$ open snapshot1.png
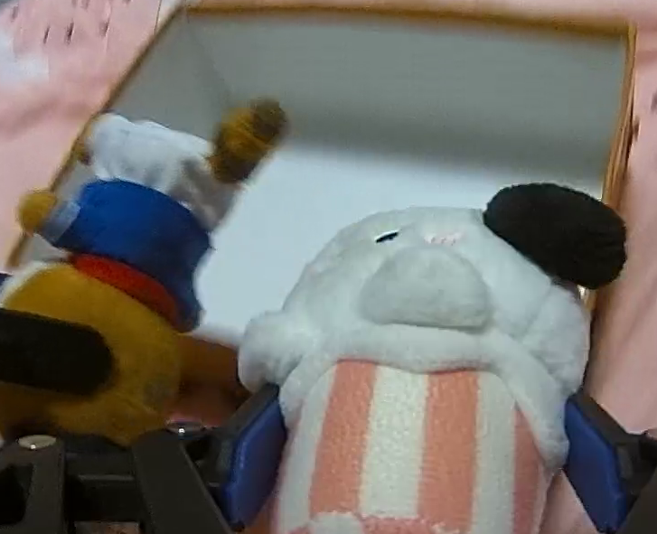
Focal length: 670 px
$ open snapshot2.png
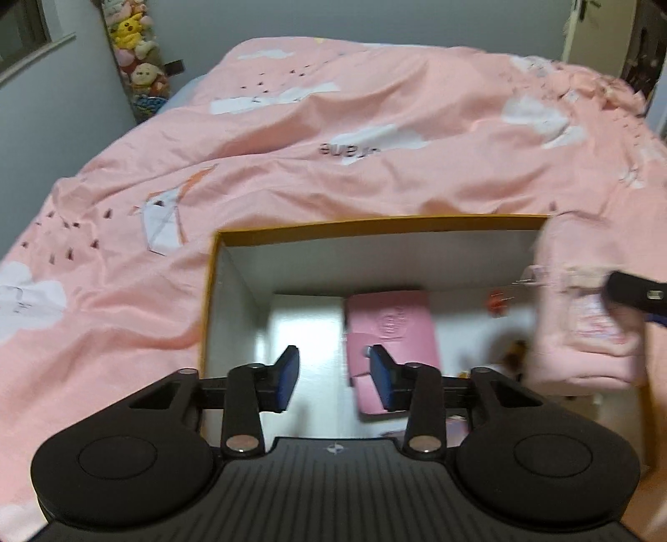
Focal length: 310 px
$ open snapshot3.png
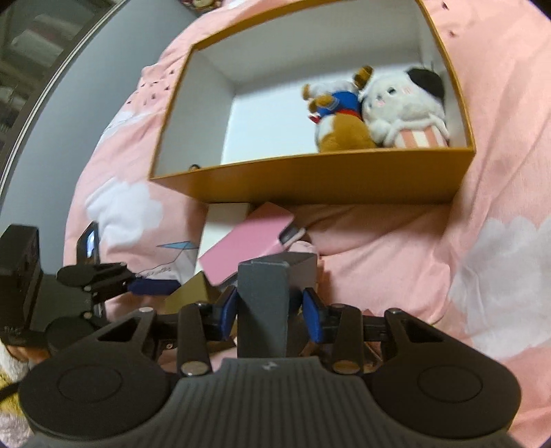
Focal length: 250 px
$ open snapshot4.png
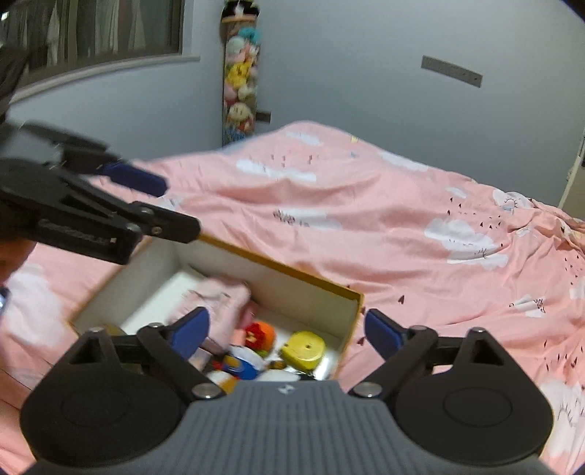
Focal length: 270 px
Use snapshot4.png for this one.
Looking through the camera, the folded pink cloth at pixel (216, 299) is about 13.8 in away.
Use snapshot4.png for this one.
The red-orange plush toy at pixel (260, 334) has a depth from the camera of 13.4 in.
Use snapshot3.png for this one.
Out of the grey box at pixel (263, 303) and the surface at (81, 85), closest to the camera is the grey box at pixel (263, 303).
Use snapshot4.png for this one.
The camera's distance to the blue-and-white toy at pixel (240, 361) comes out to 11.7 in.
